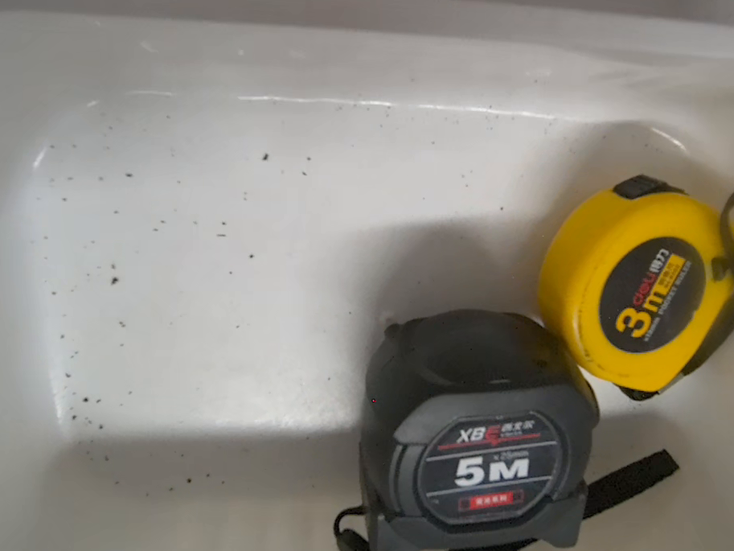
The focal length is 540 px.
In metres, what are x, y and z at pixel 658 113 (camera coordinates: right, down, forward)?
(0.090, -0.047, 0.166)

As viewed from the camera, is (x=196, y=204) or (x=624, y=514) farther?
(x=624, y=514)

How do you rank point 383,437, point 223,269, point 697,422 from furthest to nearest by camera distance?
point 697,422 → point 223,269 → point 383,437

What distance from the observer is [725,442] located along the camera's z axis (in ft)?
0.601

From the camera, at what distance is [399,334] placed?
0.164 m

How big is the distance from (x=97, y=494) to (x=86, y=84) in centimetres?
12.4

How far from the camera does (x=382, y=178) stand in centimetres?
16.7

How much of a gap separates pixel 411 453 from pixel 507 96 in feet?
0.331

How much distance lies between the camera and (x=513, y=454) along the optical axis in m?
0.152

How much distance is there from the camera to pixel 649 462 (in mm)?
197

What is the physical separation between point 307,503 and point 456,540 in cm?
5.9

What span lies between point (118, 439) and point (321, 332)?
0.076 m

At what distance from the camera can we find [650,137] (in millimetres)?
172

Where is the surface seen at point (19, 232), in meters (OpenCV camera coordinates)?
(-0.099, -0.011, 0.156)

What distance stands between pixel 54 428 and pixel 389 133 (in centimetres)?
13.8

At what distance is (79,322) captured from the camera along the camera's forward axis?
0.557 feet

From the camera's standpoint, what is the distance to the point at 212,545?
0.183 meters

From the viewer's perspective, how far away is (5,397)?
0.514 ft

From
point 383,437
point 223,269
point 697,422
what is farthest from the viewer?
point 697,422

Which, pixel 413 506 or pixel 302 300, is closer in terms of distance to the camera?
pixel 413 506

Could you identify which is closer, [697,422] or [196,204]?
[196,204]

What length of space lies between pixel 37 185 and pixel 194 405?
0.079 meters

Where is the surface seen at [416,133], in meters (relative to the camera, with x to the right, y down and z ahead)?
(0.015, -0.040, 0.165)
